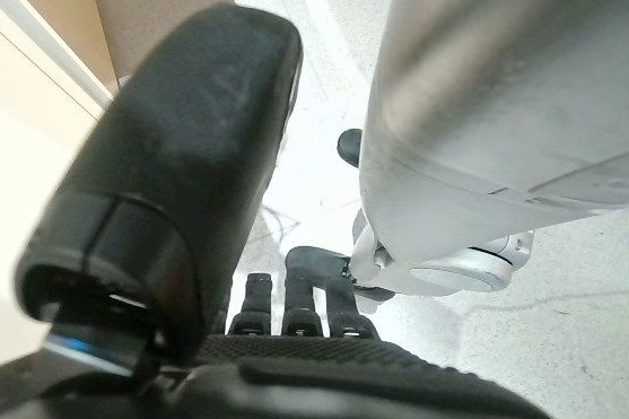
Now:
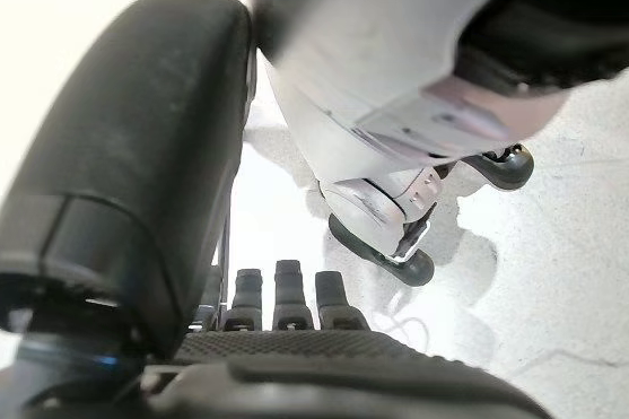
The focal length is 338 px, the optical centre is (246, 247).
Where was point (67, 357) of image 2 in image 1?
moved
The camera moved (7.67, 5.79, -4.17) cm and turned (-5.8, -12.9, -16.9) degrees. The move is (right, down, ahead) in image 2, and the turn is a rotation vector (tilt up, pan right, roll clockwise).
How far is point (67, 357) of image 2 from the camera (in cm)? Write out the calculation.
Same point in image 1: it moved, so can't triangulate
Estimated depth ≈ 5.3 cm
